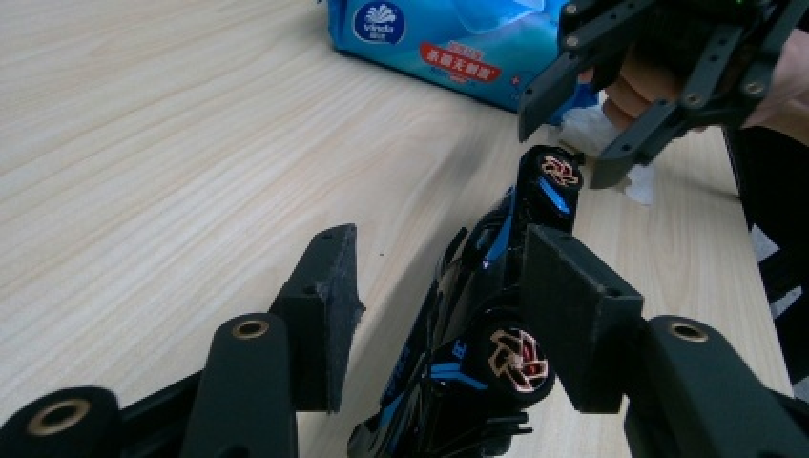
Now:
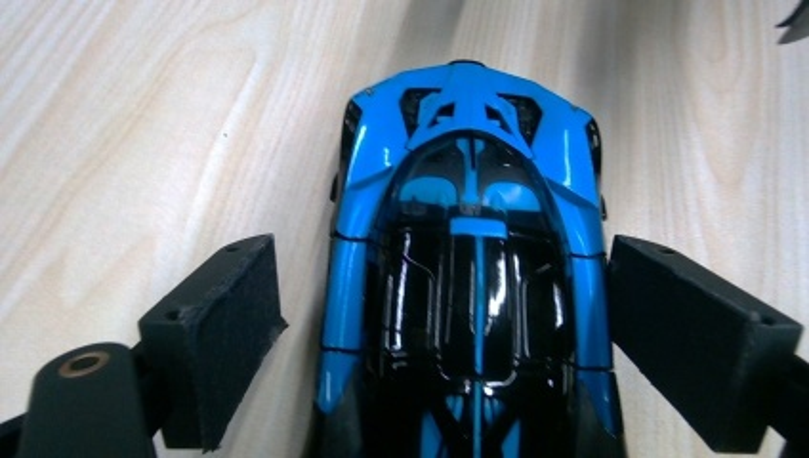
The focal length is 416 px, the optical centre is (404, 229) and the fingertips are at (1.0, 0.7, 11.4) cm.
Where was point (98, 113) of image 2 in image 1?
[338, 160]
